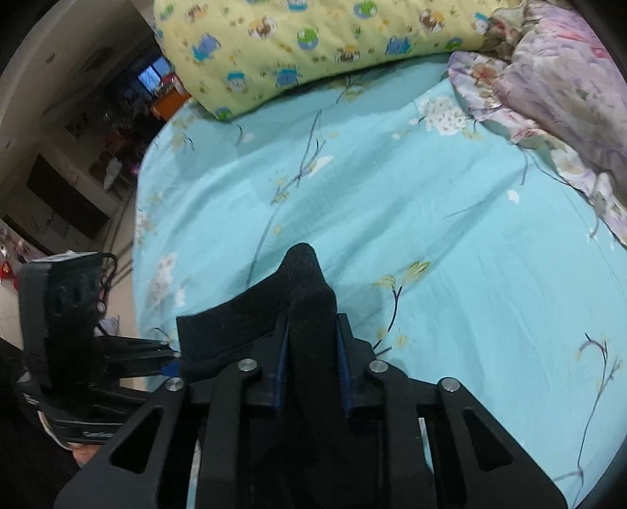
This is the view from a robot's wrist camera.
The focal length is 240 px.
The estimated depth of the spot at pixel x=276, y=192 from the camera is 22.2 cm.
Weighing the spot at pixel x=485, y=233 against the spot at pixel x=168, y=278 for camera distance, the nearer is the spot at pixel x=485, y=233.
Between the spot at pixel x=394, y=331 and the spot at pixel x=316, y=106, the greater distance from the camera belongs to the spot at pixel x=316, y=106.
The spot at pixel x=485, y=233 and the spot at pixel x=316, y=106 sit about 23.1 cm from each other.
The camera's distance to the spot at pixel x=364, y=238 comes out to 16.8 cm.
